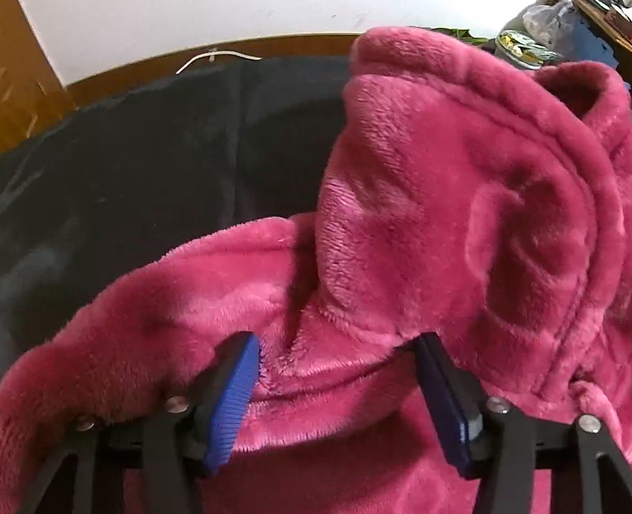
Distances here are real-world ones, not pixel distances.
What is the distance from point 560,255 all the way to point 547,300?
0.015 m

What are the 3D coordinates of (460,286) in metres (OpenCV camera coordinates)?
(0.048, 0.010, 0.104)

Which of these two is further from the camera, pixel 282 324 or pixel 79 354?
pixel 282 324

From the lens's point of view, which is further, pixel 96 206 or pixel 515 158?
pixel 96 206

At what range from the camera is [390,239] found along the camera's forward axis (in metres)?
0.099

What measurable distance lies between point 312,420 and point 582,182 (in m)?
0.117

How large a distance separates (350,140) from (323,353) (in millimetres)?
67

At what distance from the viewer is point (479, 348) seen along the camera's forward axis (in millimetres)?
107

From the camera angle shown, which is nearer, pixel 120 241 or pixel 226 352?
pixel 226 352

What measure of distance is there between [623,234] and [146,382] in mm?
164

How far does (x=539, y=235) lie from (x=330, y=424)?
91mm

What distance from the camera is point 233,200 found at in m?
0.153

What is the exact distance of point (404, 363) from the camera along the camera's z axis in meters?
0.105

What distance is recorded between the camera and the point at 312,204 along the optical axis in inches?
5.95

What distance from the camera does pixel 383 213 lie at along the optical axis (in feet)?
0.320

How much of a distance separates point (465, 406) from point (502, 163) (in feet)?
0.236

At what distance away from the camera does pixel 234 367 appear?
0.089 metres

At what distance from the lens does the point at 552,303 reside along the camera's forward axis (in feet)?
0.290

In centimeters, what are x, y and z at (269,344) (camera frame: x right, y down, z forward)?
(-1.6, 2.9, 11.0)

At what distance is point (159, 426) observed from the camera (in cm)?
6.5

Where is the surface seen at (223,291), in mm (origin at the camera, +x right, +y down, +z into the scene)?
(-30, 11, 106)
